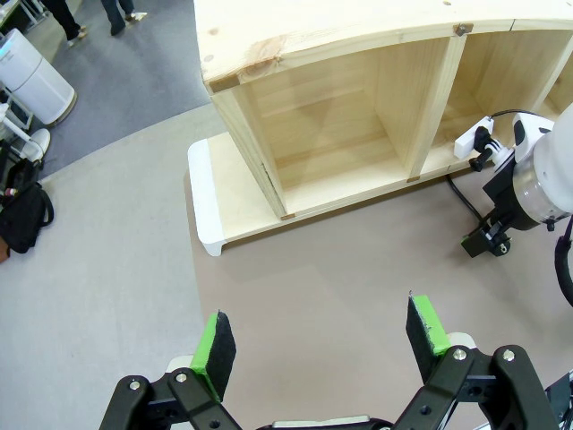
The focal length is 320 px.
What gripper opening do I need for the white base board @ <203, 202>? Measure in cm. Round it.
roughly 4 centimetres

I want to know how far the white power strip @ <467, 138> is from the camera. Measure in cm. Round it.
roughly 34 centimetres

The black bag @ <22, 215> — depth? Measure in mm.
roughly 689 millimetres

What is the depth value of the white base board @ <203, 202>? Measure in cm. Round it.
roughly 50 centimetres

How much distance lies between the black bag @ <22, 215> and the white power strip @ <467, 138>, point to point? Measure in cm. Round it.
roughly 102 centimetres

